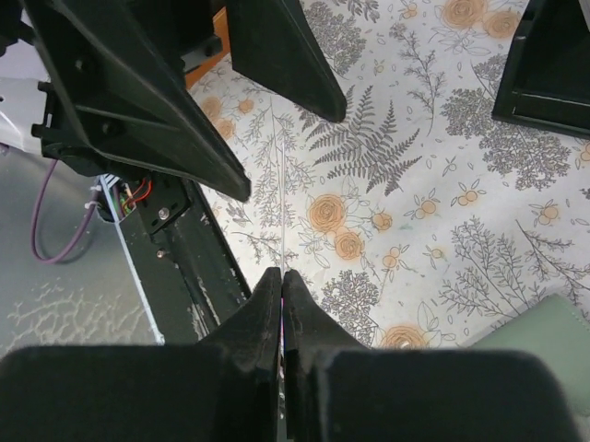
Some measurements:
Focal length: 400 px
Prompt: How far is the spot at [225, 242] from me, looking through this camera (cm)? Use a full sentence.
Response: The camera is separated from the spot at [225, 242] by 45.9 centimeters.

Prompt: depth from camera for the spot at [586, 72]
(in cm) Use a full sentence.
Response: The distance between the camera and the spot at [586, 72] comes out to 33.1 centimeters.

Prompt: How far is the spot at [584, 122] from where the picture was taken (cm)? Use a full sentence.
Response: Along the camera's viewing axis, the spot at [584, 122] is 29.7 centimeters out.

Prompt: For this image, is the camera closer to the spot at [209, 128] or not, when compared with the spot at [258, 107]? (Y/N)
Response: Y

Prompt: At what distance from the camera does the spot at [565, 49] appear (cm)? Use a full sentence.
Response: Relative to the camera, the spot at [565, 49] sits at a depth of 34.2 centimeters.

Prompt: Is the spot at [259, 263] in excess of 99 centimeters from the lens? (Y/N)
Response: N

